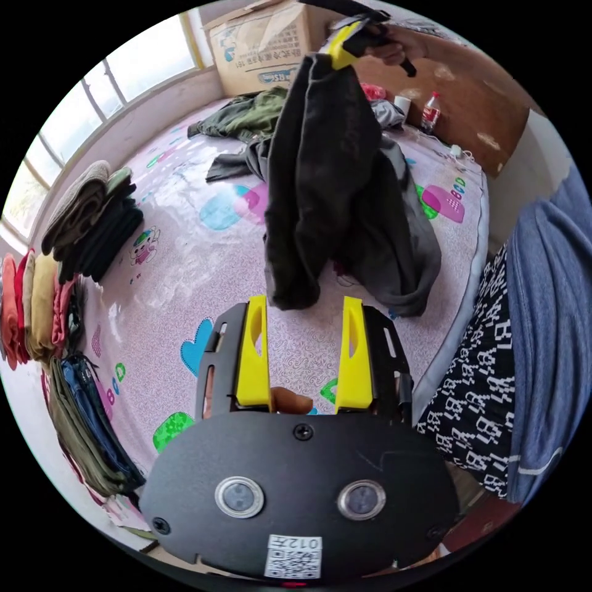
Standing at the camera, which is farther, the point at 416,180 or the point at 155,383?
the point at 416,180

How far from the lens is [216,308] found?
31.5cm

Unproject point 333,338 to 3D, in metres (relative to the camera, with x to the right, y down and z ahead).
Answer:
(0.057, 0.062, 0.278)

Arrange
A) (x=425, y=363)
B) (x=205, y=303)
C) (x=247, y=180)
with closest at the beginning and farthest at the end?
(x=425, y=363), (x=205, y=303), (x=247, y=180)

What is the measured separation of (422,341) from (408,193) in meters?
0.379

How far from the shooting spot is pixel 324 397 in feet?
0.817

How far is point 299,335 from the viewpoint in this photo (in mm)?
284

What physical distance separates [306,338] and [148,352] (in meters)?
0.357

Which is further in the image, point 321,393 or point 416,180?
point 416,180

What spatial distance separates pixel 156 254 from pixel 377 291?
0.545 meters

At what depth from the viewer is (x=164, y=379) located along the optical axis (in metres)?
0.277

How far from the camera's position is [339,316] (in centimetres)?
28.9

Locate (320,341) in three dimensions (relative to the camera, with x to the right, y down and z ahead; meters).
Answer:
(0.036, 0.066, 0.278)

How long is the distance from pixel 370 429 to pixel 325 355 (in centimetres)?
22.9

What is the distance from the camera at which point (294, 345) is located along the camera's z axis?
28.0cm

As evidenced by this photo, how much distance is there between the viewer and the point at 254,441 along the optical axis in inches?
1.73

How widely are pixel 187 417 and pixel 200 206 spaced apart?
1.716 feet

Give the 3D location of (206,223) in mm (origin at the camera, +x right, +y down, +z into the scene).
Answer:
(-236, -197, 382)

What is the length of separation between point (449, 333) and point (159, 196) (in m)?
0.966

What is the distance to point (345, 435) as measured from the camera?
0.150 ft

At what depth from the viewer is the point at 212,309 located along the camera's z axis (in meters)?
0.315

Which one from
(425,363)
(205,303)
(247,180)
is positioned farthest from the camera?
(247,180)
